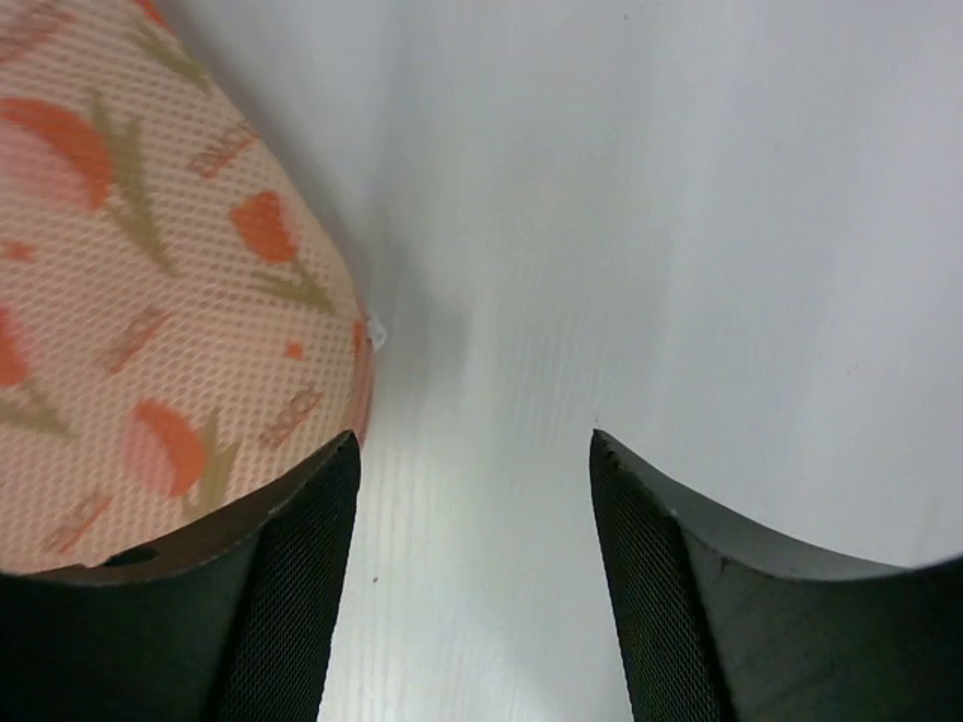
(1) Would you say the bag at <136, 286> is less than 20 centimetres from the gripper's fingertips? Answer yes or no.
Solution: Yes
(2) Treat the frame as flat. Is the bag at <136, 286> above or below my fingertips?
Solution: Above
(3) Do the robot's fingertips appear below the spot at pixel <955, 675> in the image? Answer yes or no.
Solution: No
